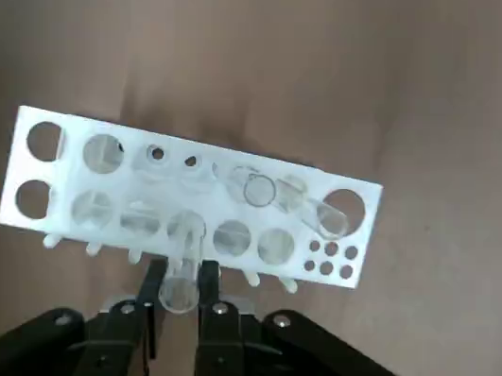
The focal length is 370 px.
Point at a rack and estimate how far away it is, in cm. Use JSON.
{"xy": [29, 173], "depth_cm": 19.5}
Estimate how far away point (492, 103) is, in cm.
32.7
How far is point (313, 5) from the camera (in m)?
0.305
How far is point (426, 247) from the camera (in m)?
0.332
